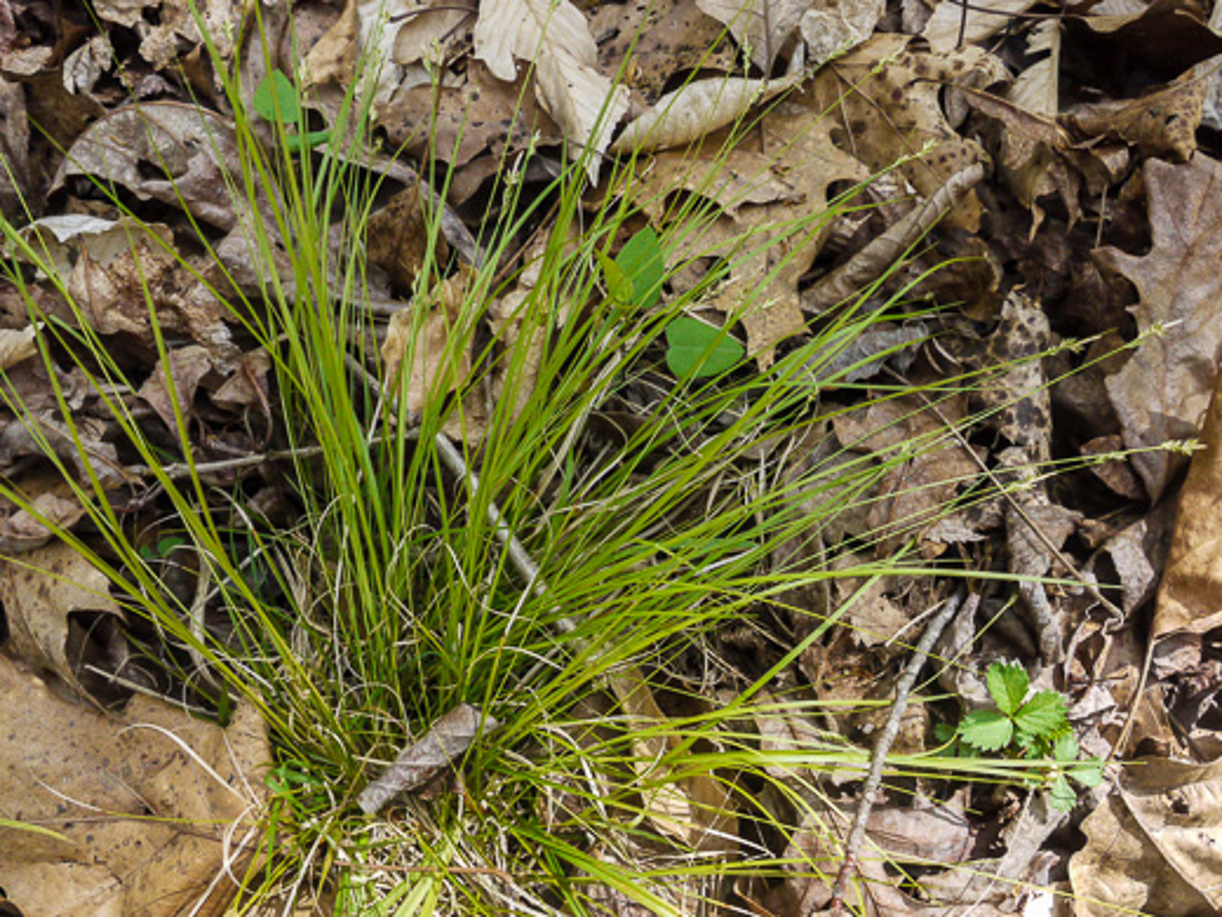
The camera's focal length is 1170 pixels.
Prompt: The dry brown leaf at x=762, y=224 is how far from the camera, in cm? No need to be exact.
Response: roughly 44 cm

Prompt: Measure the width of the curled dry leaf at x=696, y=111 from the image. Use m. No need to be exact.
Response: roughly 0.02 m

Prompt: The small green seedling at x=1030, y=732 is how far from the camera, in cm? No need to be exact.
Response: roughly 40 cm

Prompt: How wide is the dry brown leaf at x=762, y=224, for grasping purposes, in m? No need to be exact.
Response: roughly 0.07 m

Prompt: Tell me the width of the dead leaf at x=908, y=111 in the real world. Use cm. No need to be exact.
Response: roughly 6 cm

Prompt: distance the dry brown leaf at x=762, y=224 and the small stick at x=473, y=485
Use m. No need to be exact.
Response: roughly 0.15 m

